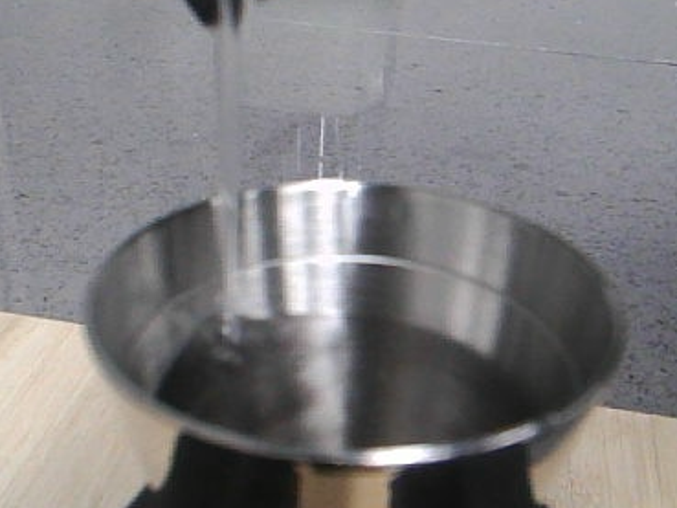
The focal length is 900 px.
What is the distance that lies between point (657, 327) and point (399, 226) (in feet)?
1.037

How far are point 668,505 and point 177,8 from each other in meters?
0.609

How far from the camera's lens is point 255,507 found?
68 mm

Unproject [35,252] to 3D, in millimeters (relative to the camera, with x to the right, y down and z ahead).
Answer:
(-135, -1, 406)

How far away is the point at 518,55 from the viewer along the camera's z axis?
0.710 m

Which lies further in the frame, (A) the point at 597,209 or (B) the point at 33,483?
(A) the point at 597,209

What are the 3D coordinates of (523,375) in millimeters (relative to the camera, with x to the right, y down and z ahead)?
(20, 13, 98)

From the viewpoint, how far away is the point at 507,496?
0.226ft

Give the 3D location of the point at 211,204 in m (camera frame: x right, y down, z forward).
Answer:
(-0.014, -0.005, 0.096)

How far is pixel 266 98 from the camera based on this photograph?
1.946ft

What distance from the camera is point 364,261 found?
0.103 meters

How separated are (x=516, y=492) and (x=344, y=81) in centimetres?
57.9

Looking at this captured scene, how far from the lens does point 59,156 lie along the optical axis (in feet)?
1.621

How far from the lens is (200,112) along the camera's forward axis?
563mm

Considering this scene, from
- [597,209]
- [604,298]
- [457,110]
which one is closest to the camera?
[604,298]

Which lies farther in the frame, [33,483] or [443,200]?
[33,483]

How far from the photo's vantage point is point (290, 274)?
0.102m

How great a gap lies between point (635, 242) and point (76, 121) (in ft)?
1.059

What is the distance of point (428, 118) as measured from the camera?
0.581 meters

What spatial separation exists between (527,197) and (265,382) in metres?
0.406

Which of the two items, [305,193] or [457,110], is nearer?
[305,193]

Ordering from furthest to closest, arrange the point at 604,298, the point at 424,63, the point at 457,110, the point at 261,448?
1. the point at 424,63
2. the point at 457,110
3. the point at 604,298
4. the point at 261,448
